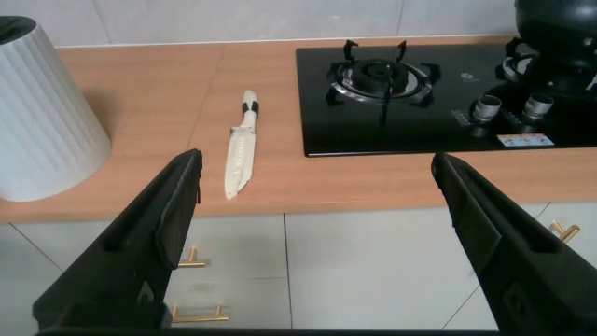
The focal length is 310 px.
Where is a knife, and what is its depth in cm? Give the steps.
Pixel: (241, 149)
Edges: (229, 143), (255, 146)
Span in pixels = sqrt((255 - 229)**2 + (146 - 143)**2) = 26 px
True span ~ 4.2 cm
Depth = focal length * true span / span in pixels = 310 * 4.2 / 26 = 50.1 cm
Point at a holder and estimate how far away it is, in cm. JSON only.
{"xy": [42, 112], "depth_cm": 36.2}
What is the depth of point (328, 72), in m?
0.654
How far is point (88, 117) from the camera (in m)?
0.428
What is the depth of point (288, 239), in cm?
48.0
